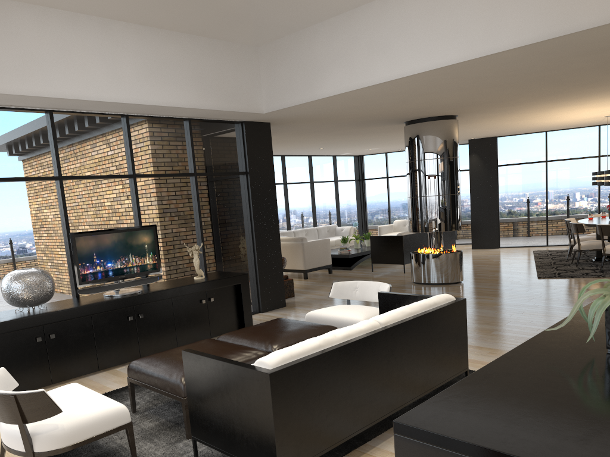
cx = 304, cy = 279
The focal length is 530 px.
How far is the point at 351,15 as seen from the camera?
5.63 m

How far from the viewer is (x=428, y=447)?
3.85ft

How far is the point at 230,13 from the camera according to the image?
19.1 ft

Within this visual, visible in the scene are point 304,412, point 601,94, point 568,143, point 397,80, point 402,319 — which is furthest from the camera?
point 568,143

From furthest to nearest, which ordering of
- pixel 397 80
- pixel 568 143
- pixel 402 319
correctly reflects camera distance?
pixel 568 143 → pixel 397 80 → pixel 402 319

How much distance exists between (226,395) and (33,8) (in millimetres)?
4194

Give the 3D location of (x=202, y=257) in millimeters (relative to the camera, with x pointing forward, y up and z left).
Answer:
(6989, 286, 1358)

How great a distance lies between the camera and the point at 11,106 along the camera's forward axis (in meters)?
5.27

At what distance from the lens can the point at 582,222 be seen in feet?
32.1

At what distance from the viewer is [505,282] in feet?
28.2

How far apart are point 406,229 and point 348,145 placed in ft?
9.97

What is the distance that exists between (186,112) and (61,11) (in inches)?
65.4

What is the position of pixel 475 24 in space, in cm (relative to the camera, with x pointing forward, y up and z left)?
(472, 228, -153)

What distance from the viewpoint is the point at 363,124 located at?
28.4ft

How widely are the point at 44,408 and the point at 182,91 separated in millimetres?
4158

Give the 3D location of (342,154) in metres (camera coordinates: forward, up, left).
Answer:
(14.51, 3.44, -1.04)

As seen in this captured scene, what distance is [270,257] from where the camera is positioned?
7762 millimetres

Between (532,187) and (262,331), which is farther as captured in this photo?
(532,187)

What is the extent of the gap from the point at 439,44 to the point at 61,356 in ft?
15.4

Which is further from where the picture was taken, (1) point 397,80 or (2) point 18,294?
(1) point 397,80

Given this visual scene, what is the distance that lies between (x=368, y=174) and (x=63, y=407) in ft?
43.4

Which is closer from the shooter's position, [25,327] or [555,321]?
[25,327]

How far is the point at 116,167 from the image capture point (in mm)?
6127
